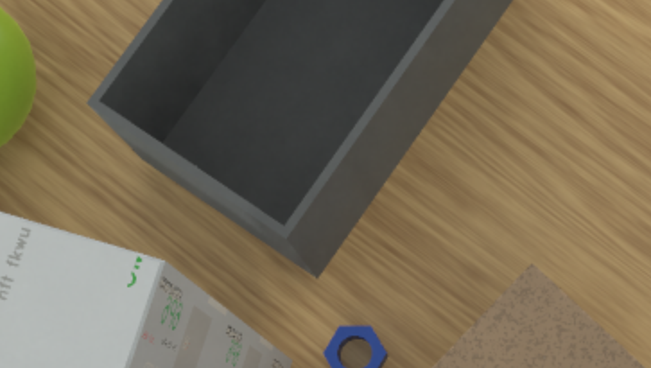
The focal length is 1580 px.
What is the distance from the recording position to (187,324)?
39.9 cm

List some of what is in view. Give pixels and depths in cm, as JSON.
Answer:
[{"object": "bin", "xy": [316, 29], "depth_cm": 58.7}, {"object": "nut", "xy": [338, 345], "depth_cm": 55.3}]

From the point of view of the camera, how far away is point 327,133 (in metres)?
0.578

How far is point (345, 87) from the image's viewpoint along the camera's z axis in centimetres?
58.1

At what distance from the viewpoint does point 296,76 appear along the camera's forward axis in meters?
0.584

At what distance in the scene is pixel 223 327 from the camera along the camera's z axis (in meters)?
0.440

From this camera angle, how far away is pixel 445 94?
1.891 ft

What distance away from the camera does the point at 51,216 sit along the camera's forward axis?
587 mm
